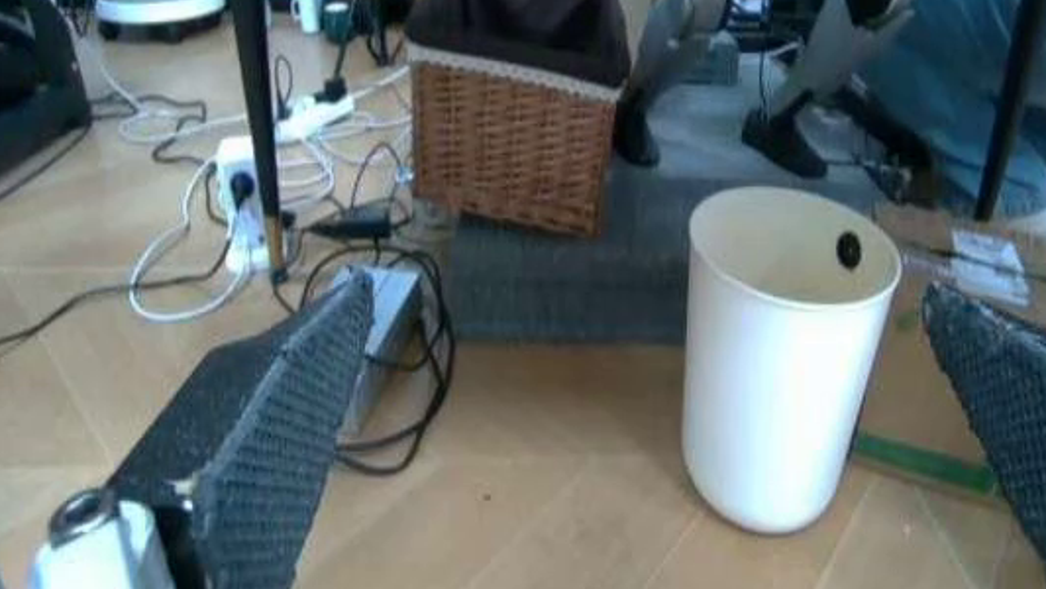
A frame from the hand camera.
[request] In this image, is the plain cream bin narrower than 5 inches? Reply YES or NO.
[reply] NO
[request] Please report the distance between the lens and the plain cream bin. [inches]
[reply] approximately 24.9 inches
